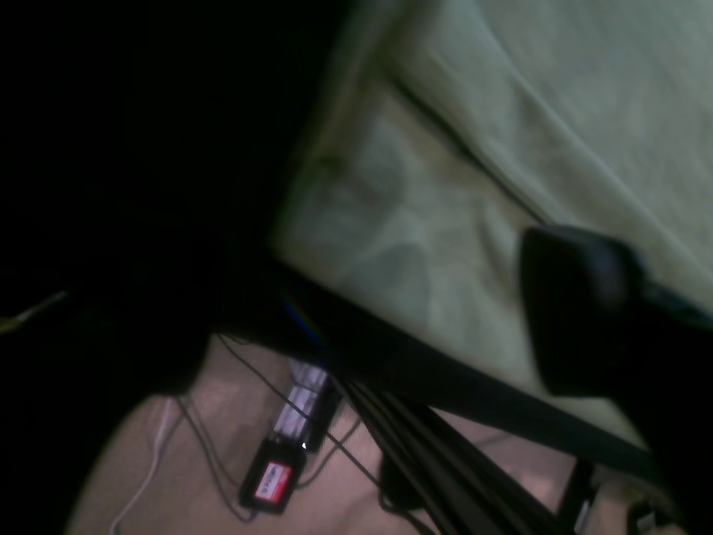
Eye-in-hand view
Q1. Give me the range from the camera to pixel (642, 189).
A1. 0.182m

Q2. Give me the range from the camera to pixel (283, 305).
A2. 0.141m

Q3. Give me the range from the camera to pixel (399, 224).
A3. 0.147m

